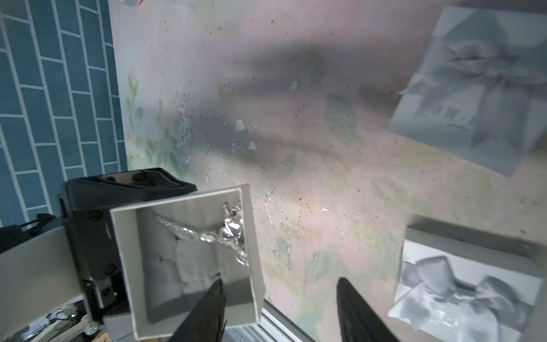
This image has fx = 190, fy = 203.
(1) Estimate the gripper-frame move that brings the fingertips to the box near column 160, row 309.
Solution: Left 7.1 cm; down 3.1 cm; forward 0.8 cm
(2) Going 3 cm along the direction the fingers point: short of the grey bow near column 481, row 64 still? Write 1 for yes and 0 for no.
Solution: 1
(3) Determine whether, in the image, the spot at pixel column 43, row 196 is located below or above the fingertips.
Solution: Above
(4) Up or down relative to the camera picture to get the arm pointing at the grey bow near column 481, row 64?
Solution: Up
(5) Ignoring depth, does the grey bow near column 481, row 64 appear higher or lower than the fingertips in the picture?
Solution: Higher
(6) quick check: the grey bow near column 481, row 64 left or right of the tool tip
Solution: Right
